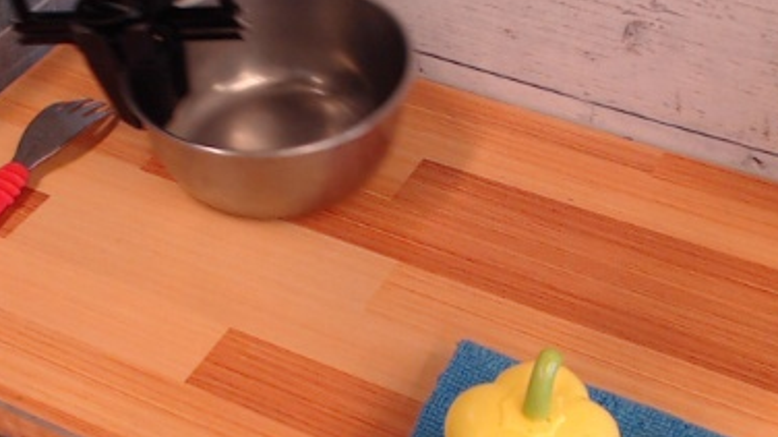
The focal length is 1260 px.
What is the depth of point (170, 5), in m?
0.506
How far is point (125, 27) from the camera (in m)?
0.499
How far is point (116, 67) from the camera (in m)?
0.517
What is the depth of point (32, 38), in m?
0.521
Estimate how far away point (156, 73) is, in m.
0.506
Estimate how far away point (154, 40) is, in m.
0.496
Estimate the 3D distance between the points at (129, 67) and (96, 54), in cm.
2.2
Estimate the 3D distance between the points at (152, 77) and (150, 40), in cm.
1.8
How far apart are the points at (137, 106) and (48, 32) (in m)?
0.047
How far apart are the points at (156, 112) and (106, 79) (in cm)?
2.4
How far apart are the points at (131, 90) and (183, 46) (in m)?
0.029
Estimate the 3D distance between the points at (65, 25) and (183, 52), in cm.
4.9
